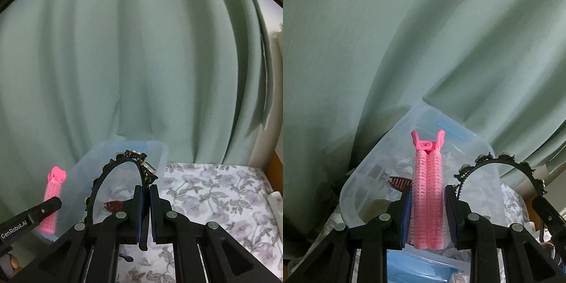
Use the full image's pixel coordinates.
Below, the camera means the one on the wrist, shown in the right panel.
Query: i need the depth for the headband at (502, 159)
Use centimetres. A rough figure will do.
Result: Approx. 16 cm.
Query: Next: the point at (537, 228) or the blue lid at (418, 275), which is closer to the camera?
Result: The blue lid at (418, 275).
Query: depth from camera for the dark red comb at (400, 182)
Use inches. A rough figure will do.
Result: Approx. 13 in.
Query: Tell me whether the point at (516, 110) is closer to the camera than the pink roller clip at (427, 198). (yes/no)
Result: No.
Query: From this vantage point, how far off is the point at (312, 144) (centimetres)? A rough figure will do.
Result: Approx. 24 cm.
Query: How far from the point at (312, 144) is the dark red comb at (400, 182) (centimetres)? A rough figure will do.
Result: Approx. 22 cm.
